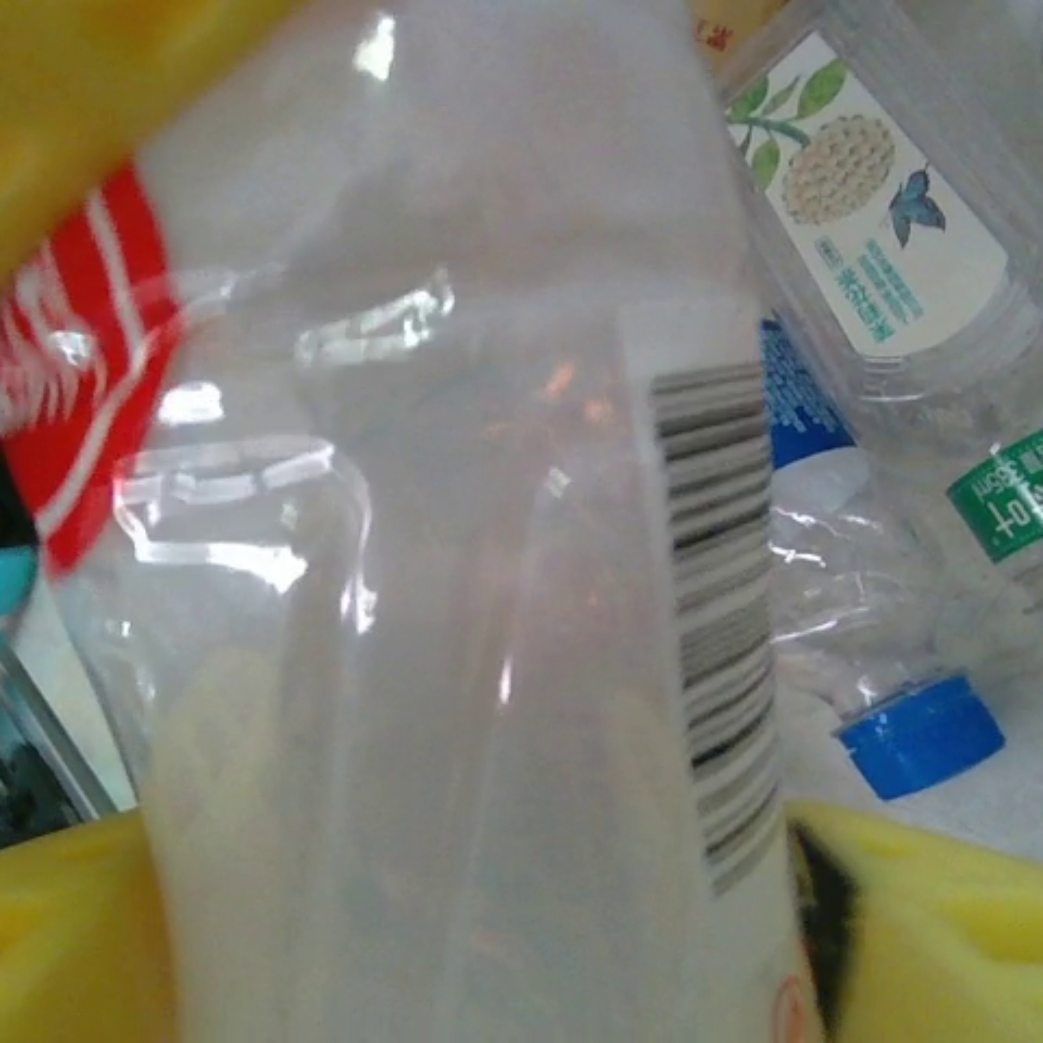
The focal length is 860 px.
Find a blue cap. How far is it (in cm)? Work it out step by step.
Pixel: (928, 733)
Edges: (862, 773), (982, 704)
Size in the image = sqrt((982 - 862)^2 + (773 - 704)^2) = 138 px
Physical size: about 2.9 cm
Depth = focal length * physical size / size in the image = 860 * 2.9 / 138 = 18.1 cm
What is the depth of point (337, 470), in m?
0.06
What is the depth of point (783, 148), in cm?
19.2
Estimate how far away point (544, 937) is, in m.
0.07
